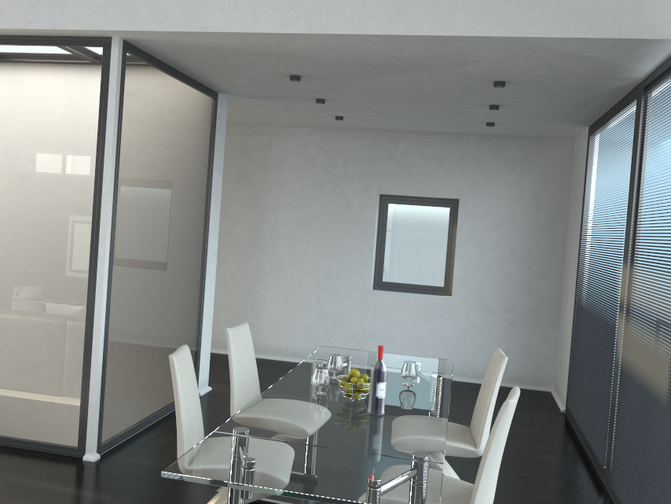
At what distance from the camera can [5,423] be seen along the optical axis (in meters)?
4.57

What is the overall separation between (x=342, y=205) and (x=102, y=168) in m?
3.86

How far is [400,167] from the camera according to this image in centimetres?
779

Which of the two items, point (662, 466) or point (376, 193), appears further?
point (376, 193)

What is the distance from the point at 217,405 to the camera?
597 centimetres

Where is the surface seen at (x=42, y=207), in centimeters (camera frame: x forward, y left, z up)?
(448, 190, 29)

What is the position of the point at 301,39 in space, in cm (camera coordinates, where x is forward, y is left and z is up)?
(412, 20, 126)

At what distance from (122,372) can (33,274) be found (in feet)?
2.93

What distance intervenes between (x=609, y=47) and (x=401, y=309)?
14.5ft

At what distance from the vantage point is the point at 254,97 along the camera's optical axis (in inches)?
244

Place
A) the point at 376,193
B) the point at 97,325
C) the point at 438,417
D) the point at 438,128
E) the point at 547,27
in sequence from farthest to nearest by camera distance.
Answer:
the point at 376,193 → the point at 438,128 → the point at 97,325 → the point at 547,27 → the point at 438,417

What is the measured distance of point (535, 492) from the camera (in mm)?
4521

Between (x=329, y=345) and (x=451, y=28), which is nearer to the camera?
(x=451, y=28)

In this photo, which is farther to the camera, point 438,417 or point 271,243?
point 271,243

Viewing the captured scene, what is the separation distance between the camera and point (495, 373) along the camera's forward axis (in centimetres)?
386

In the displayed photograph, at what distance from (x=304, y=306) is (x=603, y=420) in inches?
151

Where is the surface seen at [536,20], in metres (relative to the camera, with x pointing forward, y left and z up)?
(3.75, -1.08, 1.24)

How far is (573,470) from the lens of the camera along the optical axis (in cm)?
502

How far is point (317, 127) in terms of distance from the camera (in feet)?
26.0

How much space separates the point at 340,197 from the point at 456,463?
12.2ft

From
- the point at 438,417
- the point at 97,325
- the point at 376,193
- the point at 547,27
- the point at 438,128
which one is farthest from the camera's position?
the point at 376,193

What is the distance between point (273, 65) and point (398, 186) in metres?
3.19

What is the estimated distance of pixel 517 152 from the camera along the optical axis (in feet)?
24.8
